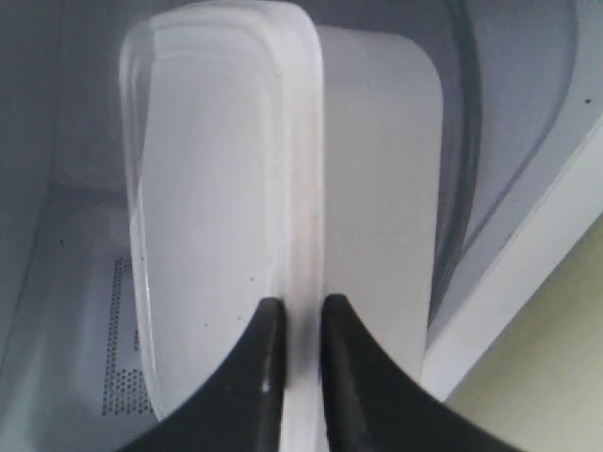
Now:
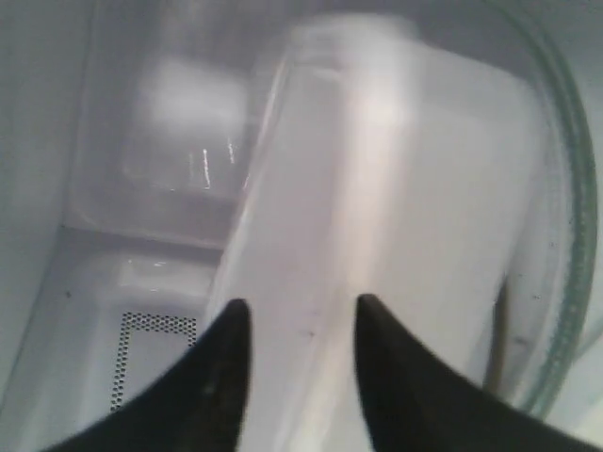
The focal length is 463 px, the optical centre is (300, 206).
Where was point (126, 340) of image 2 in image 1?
[118, 286]
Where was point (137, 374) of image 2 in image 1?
[129, 313]
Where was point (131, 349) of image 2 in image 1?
[123, 294]
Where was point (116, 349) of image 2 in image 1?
[109, 294]
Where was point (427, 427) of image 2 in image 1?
on the gripper
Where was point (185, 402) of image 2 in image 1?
on the gripper
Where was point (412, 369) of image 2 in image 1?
on the gripper
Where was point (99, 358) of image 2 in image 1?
[94, 301]
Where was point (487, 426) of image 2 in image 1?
on the gripper
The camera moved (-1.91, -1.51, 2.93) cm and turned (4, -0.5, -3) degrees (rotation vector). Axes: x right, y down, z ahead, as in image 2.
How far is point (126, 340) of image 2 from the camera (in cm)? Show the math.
Match in image 1: (118, 286)
Lens distortion: small
Without the rotation = (118, 286) rotated by (-4, 0.5, 3) degrees = (115, 310)
Shift in y = 310 - 340 = -30 px
Pixels from centre = 310 - 206 = 104 px
Depth = (focal length · move down - pixels from centre · move ahead) / shift = (463 · (-1.51) - 104 · 2.93) / (-30) = (-699.13 - 304.72) / (-30) = -1003.85 / (-30) = 33.5 cm
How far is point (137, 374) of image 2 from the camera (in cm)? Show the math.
Match in image 1: (129, 313)
Lens distortion: small
Without the rotation = (129, 313) rotated by (-4, 0.5, 3) degrees = (124, 338)
Shift in y = 338 - 374 = -36 px
Pixels from centre = 338 - 206 = 132 px
Depth = (focal length · move down - pixels from centre · move ahead) / shift = (463 · (-1.51) - 132 · 2.93) / (-36) = (-699.13 - 386.76) / (-36) = -1085.89 / (-36) = 30.2 cm
